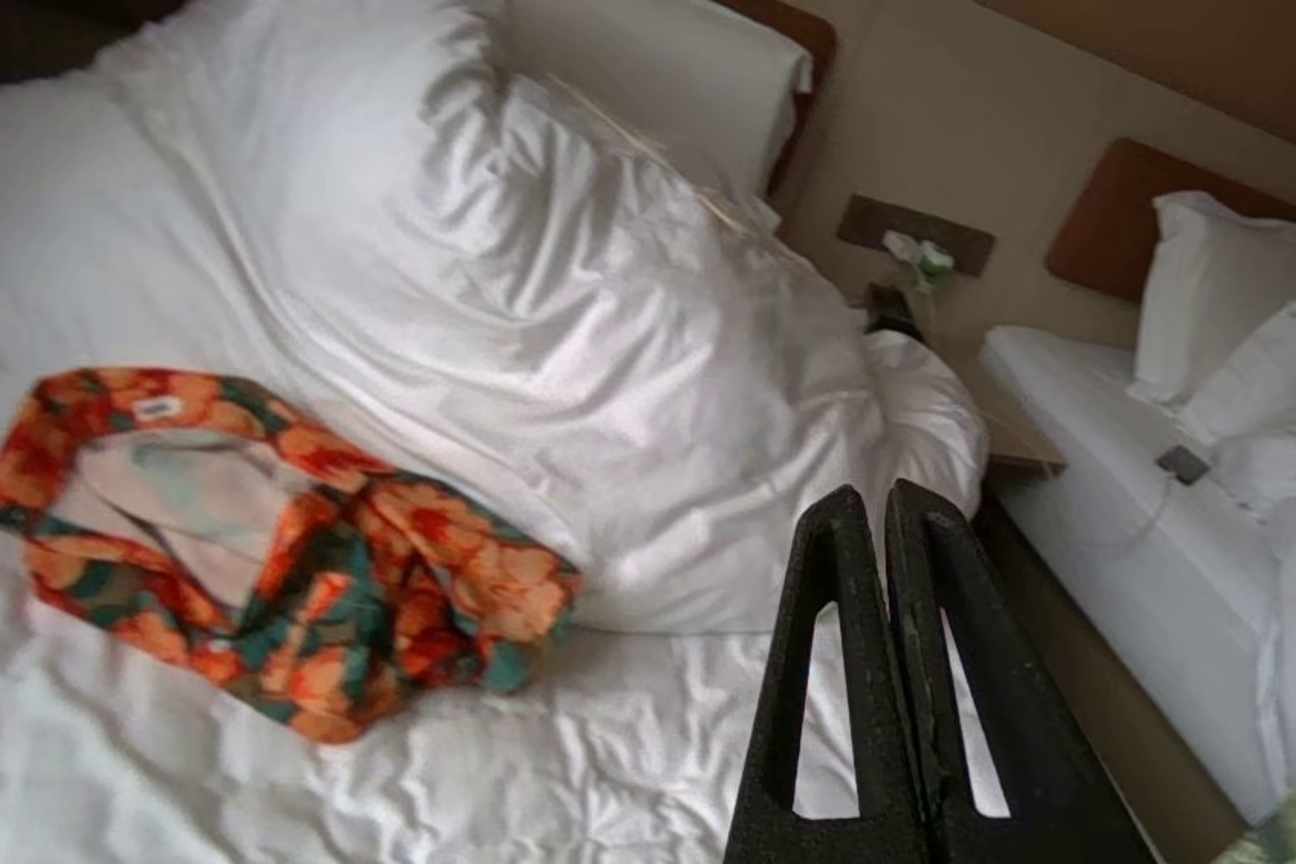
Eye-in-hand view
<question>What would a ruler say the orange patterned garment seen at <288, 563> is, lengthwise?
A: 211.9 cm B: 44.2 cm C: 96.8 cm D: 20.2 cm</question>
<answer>B</answer>
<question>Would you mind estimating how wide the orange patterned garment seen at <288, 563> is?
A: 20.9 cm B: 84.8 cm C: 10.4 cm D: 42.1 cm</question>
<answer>A</answer>
